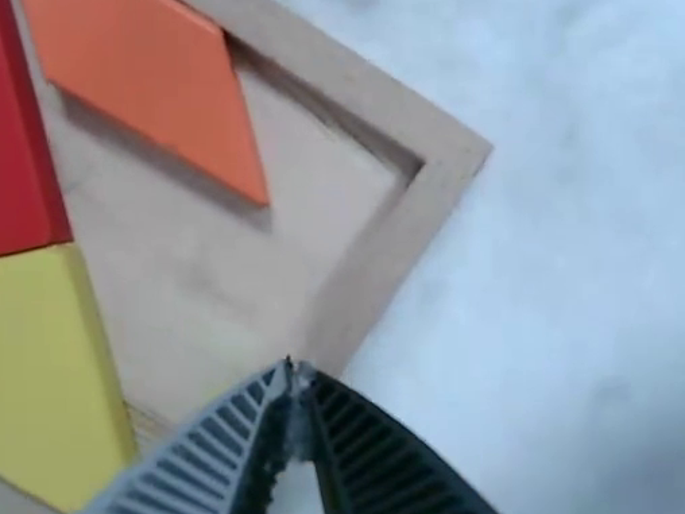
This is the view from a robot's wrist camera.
depth from camera for the tray at 430,186
Tell me briefly. Answer: The tray at 430,186 sits 116 mm from the camera.
depth from camera for the orange parallelogram at 146,65
Tell me briefly. Answer: The orange parallelogram at 146,65 sits 110 mm from the camera.
depth from camera for the point at 530,463
Tell me briefly. Answer: The point at 530,463 sits 129 mm from the camera.
depth from camera for the point at 637,70
Tell me briefly. Answer: The point at 637,70 sits 115 mm from the camera.
depth from camera for the point at 104,167
Tell me briefly. Answer: The point at 104,167 sits 116 mm from the camera.
depth from camera for the point at 143,240
Tell me briefly. Answer: The point at 143,240 sits 118 mm from the camera.
Camera-to-point at 534,385 range? Tell me briefly. Answer: The point at 534,385 is at a depth of 126 mm.
